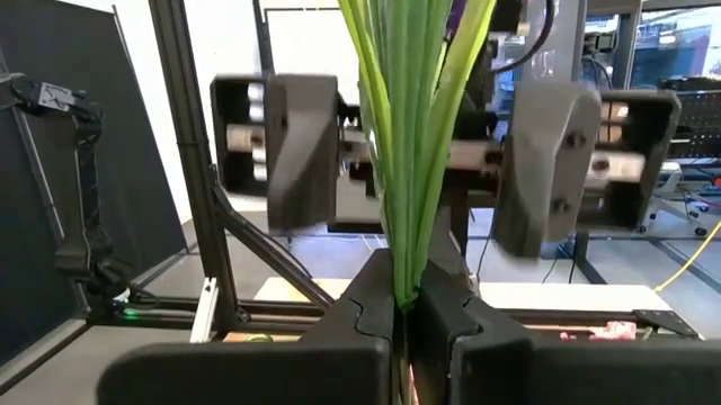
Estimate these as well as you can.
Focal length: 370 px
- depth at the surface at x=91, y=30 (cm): 214.2
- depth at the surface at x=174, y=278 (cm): 263.1
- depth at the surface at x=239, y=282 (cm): 78.1
